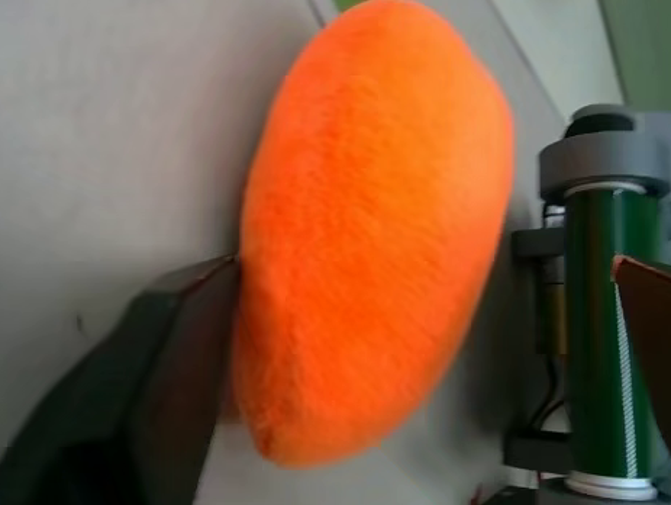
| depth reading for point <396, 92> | 9.7 cm |
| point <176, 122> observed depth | 10.3 cm |
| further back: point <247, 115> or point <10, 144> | point <247, 115> |
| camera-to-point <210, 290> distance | 8.6 cm |
